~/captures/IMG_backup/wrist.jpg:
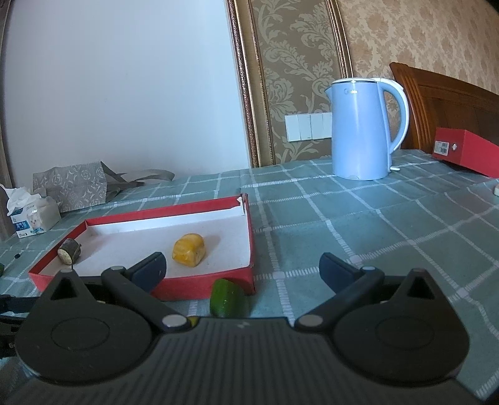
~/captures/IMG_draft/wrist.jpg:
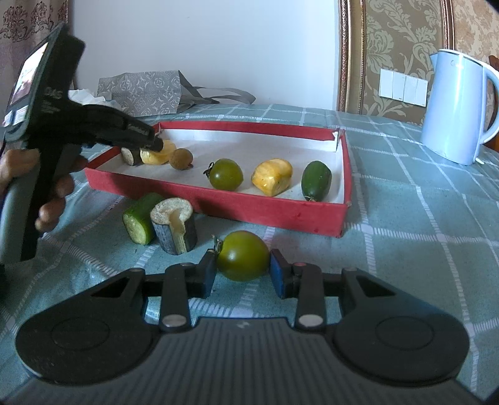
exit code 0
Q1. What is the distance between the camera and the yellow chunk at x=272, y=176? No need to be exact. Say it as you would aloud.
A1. twenty-four centimetres

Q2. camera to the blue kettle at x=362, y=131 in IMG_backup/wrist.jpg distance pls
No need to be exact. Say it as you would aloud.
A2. forty-six centimetres

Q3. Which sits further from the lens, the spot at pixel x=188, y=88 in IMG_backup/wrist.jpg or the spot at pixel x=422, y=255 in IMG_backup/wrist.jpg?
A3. the spot at pixel x=188, y=88 in IMG_backup/wrist.jpg

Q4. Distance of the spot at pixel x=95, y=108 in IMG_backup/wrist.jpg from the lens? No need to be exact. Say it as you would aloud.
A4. seventy-six centimetres

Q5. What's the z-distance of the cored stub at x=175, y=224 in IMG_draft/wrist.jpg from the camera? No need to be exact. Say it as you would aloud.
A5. seventeen centimetres

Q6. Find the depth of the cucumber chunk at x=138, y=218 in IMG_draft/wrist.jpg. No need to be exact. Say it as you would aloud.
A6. eighteen centimetres

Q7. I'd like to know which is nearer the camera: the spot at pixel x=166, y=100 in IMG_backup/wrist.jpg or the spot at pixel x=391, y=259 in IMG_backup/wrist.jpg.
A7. the spot at pixel x=391, y=259 in IMG_backup/wrist.jpg

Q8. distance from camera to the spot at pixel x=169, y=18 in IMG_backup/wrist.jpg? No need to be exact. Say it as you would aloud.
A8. sixty-seven centimetres

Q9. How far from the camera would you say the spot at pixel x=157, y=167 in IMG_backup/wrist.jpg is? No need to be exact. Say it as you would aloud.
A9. eighty-five centimetres

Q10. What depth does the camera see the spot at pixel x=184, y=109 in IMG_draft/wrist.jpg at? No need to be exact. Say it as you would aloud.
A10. fifty-eight centimetres

